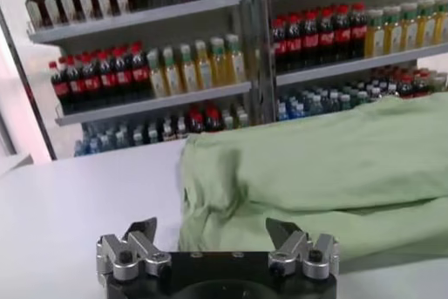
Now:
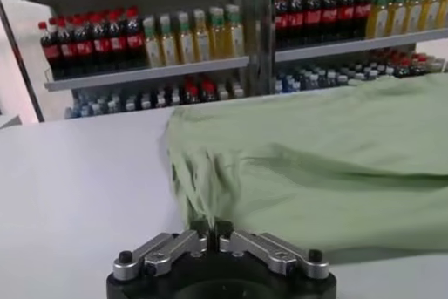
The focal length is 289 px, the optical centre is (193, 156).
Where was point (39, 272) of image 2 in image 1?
out of view
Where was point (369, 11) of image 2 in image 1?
[365, 32]
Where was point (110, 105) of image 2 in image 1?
[118, 135]
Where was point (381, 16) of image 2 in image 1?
[378, 36]
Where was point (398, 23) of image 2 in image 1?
[396, 42]
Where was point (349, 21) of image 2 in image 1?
[347, 42]
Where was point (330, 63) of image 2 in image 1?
[332, 83]
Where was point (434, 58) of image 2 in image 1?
[436, 73]
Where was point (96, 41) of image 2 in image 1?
[103, 76]
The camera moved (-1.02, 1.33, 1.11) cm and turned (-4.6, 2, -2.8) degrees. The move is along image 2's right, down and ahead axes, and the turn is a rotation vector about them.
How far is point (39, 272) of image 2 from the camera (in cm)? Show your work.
In image 1: out of view, so can't triangulate
Estimated depth ≈ 21.3 cm
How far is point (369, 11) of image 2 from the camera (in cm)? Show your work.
In image 1: (365, 32)
Lens distortion: small
Corrected for the turn = (365, 32) rotated by (4.6, -2, 2.8) degrees = (364, 15)
Shift in x = 364 - 369 = -5 px, too small to triangulate
Estimated depth ≈ 120.0 cm
